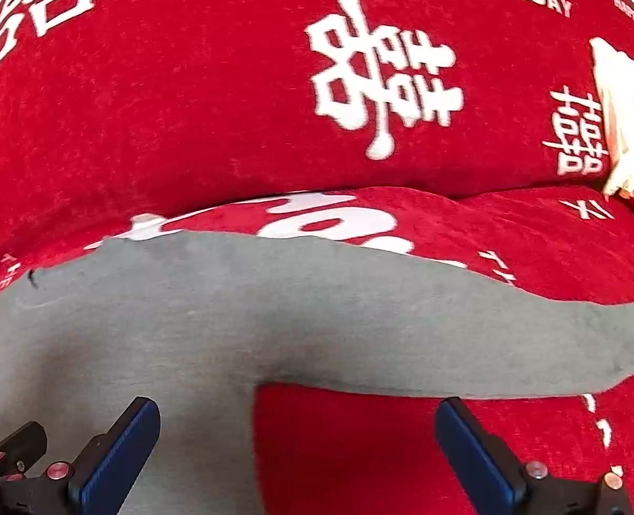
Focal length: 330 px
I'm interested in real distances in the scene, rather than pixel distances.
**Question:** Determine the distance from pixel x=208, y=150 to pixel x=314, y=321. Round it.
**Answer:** It's about 21 cm.

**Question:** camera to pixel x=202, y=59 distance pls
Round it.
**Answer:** The camera is 27 cm from pixel x=202, y=59.

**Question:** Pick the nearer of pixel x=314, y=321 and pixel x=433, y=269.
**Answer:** Going with pixel x=314, y=321.

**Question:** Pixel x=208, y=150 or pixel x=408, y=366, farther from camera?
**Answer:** The more distant is pixel x=208, y=150.

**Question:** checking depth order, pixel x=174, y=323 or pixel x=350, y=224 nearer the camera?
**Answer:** I'd say pixel x=174, y=323.

